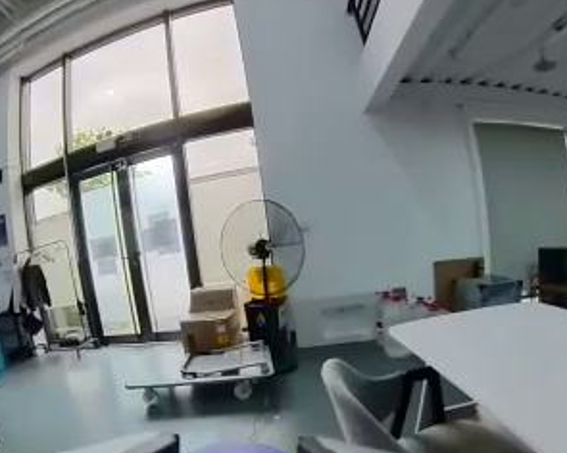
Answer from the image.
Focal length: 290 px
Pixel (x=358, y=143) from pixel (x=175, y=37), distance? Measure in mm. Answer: 2761 millimeters
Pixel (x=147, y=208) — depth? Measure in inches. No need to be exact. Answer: 135 inches
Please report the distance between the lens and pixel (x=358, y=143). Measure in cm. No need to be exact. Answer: 316 centimeters
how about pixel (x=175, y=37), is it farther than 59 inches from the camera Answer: yep
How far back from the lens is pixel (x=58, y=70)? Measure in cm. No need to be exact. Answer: 359 centimeters
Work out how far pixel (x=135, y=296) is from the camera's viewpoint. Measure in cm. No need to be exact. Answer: 331 centimeters
